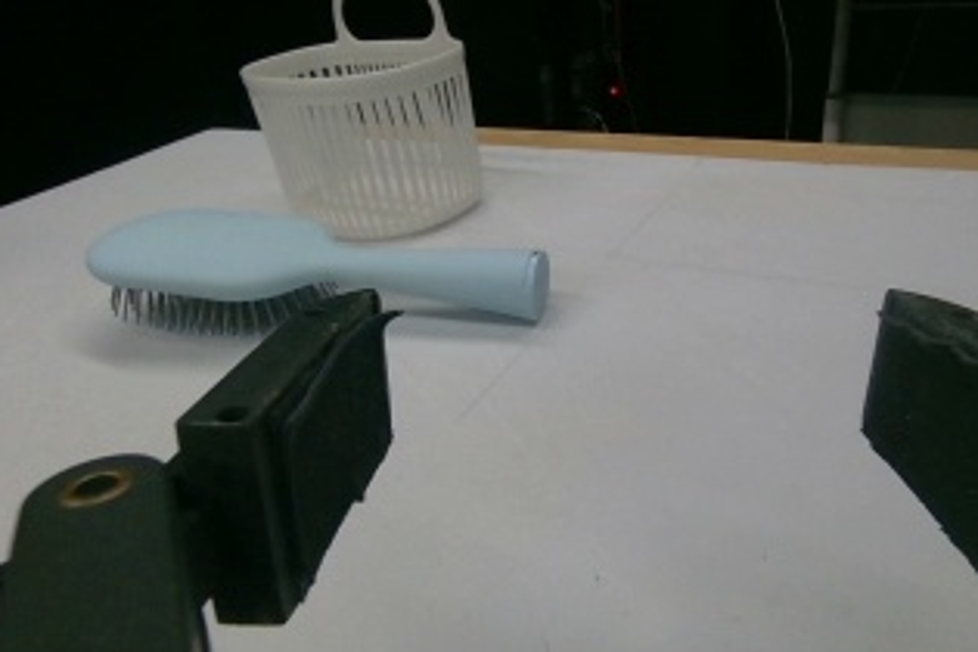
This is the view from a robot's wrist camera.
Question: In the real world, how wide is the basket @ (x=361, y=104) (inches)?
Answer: 4.6 in.

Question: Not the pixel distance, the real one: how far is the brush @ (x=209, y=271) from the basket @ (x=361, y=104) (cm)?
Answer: 11.3 cm.

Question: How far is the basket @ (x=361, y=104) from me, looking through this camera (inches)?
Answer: 13.4 in.

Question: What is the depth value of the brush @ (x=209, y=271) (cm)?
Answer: 28.7 cm.

